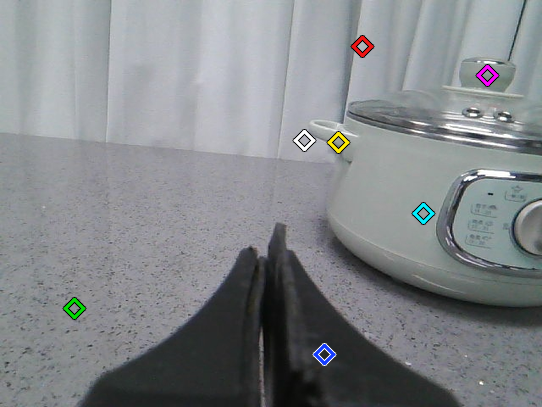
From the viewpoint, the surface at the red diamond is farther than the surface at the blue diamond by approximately 659 mm.
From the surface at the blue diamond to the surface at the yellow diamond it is 308 mm.
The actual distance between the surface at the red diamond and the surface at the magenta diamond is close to 386 mm.
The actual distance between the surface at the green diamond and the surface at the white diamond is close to 564 mm.
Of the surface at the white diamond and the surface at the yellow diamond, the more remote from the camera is the surface at the white diamond.
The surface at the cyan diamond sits 313 mm from the camera.
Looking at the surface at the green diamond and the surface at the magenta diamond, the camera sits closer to the surface at the green diamond.
